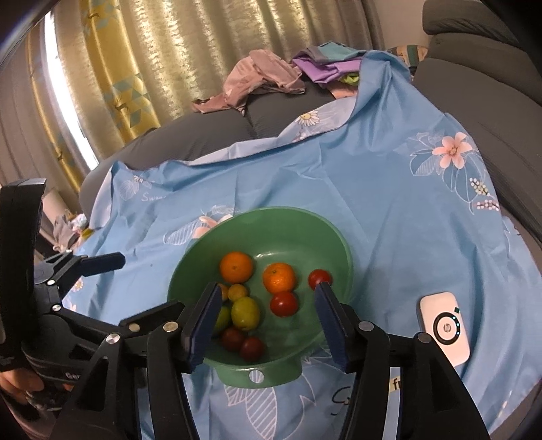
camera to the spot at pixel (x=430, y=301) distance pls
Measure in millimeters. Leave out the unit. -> 183
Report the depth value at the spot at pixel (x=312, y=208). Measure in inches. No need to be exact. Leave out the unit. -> 15
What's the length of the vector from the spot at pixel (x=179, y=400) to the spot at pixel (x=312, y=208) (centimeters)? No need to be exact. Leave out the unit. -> 36
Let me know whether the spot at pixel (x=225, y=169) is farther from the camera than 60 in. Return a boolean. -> false
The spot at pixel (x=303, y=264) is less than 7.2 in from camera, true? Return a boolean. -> false
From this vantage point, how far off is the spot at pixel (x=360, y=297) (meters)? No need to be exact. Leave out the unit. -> 0.23
